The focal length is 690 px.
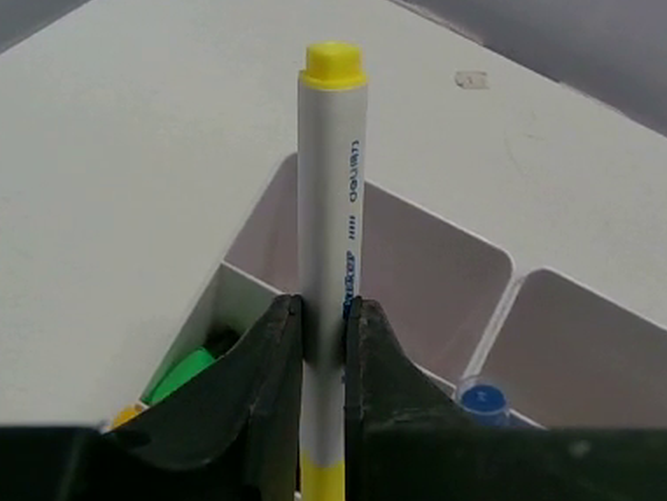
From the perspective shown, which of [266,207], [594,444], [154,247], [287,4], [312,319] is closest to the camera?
[594,444]

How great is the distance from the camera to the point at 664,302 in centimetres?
43.1

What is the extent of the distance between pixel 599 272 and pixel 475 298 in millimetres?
211

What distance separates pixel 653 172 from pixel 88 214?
0.401 m

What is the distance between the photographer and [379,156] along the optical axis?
1.515 ft

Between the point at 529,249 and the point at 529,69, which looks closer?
the point at 529,249

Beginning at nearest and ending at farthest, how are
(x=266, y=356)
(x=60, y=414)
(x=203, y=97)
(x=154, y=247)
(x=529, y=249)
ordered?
(x=266, y=356), (x=60, y=414), (x=154, y=247), (x=529, y=249), (x=203, y=97)

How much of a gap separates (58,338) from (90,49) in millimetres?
226

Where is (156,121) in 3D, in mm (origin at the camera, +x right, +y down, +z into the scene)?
(-113, -83, 442)

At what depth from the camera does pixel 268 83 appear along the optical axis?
48.6 cm

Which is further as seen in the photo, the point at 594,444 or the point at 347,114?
the point at 347,114

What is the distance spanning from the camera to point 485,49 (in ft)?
1.851

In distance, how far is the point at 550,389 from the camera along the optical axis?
0.279m

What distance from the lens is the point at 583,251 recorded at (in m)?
0.445

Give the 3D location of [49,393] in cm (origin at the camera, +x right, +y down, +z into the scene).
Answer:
(-13.1, 6.6, 32.1)

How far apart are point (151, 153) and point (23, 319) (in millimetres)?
132

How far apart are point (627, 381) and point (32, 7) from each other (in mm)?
488

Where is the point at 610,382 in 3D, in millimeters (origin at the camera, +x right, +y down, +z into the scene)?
(106, 51, 261)

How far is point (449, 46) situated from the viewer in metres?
0.557

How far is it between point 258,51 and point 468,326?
0.317 m

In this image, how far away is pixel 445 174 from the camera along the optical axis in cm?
46.3

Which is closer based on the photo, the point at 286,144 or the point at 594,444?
the point at 594,444

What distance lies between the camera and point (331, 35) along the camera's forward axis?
0.534 meters
